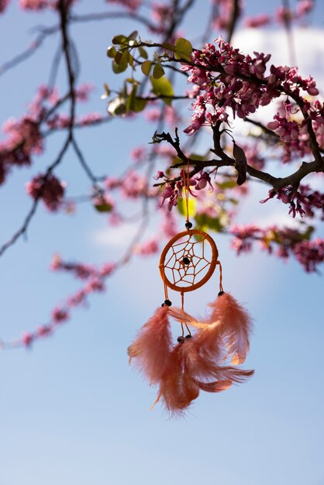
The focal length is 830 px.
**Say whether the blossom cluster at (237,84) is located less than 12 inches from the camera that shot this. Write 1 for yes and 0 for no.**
0

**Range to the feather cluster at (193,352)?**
~30.3 inches.

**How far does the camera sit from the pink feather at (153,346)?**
~30.8 inches.

